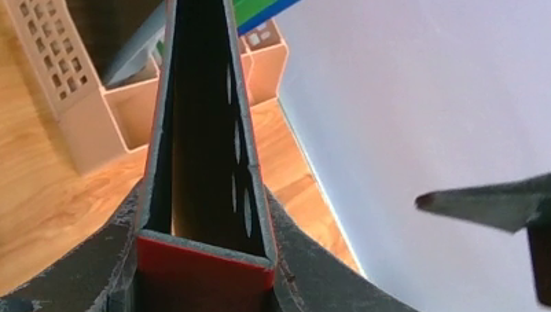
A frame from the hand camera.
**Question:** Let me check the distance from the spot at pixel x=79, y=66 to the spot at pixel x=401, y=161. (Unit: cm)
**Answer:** It's about 52.7 centimetres.

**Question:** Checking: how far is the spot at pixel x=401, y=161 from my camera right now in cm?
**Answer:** 91.6 centimetres from the camera.

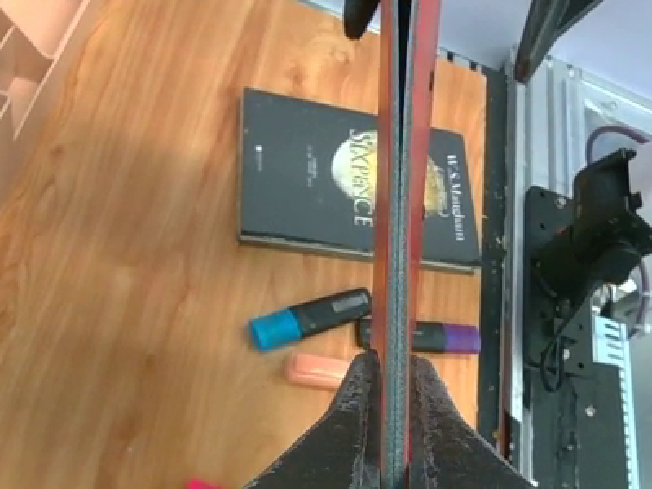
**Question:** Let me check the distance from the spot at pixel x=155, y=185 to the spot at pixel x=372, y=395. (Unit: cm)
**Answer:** It's about 49.5 centimetres.

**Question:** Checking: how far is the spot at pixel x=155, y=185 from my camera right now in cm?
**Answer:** 58.3 centimetres from the camera.

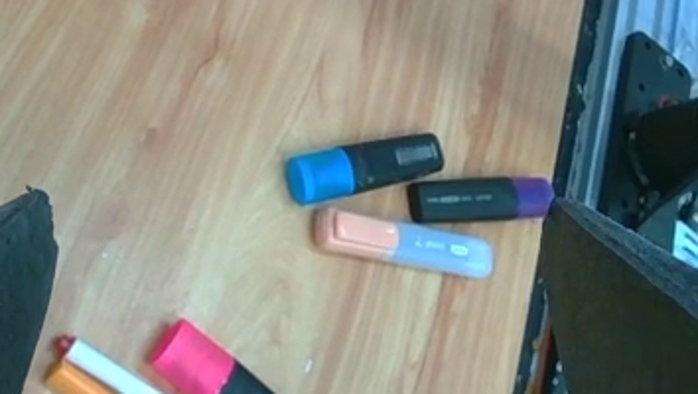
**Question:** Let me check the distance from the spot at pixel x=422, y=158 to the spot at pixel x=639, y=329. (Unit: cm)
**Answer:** It's about 39.0 centimetres.

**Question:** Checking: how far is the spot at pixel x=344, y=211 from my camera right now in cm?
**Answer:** 45.5 centimetres from the camera.

